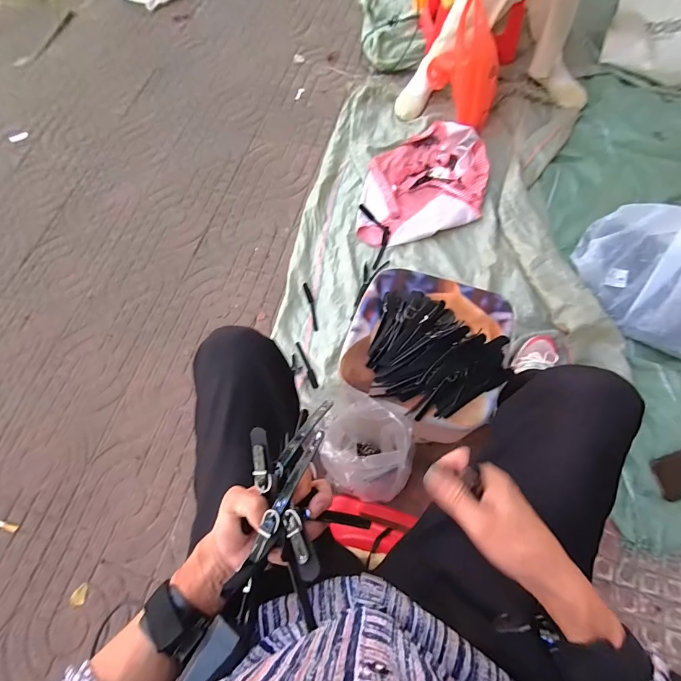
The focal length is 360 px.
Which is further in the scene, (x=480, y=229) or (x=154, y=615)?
(x=480, y=229)

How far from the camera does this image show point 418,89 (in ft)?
4.023

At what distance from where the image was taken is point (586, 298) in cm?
83.1

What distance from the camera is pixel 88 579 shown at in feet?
2.457

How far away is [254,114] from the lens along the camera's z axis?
1.308 m

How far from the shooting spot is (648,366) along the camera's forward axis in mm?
799

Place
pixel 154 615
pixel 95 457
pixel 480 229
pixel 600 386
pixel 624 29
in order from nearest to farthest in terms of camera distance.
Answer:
pixel 154 615, pixel 600 386, pixel 95 457, pixel 480 229, pixel 624 29

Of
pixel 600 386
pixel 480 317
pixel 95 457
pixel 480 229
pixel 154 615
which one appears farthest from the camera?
pixel 480 229

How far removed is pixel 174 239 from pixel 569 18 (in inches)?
50.02

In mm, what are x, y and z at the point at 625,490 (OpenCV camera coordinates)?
(569, 298, 721)

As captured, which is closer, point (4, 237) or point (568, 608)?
point (568, 608)

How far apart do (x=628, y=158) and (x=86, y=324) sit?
1654 millimetres

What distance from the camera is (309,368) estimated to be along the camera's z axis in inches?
35.49

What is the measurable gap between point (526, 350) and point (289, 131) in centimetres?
105.4

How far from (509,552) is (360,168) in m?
1.128

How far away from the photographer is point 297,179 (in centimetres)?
117.3

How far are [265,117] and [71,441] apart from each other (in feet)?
3.912

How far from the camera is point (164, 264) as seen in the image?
1.062m

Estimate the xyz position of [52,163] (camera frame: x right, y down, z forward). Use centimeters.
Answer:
(-100.7, -61.8, 126.3)

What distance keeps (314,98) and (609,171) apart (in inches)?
39.85

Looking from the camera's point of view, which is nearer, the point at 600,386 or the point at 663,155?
the point at 600,386

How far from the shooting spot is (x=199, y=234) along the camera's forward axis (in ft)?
3.608

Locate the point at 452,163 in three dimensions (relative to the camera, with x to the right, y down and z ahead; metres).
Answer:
(0.346, -0.549, 1.118)
